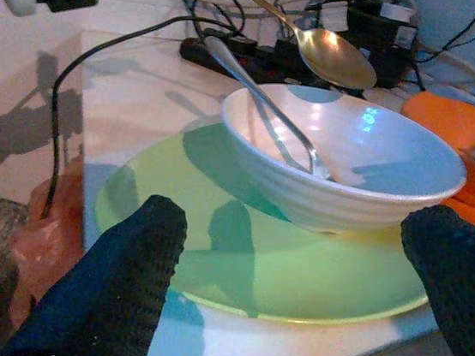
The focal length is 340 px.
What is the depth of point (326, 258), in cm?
21.0
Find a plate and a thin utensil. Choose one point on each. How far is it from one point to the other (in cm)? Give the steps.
Plate: pixel (250, 264), depth ≈ 19.5 cm
Thin utensil: pixel (327, 53), depth ≈ 24.8 cm
Difference in the image plane ≈ 15.1 cm
Depth difference = 24.8 - 19.5 = 5.3 cm
Total distance = sqrt(difference in the image plane^2 + depth difference^2) = sqrt(15.1^2 + 5.3^2) = 16.0 cm
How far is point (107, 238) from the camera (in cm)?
7.4
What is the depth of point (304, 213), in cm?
18.7
